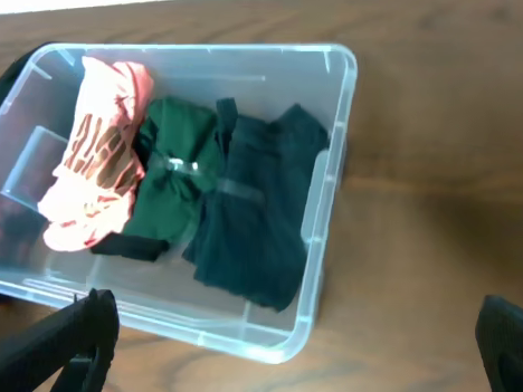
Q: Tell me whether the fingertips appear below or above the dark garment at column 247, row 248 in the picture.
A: below
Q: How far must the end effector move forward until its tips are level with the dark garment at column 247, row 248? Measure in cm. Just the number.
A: 21.5
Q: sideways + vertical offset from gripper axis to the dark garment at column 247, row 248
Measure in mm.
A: 48 left / 121 down
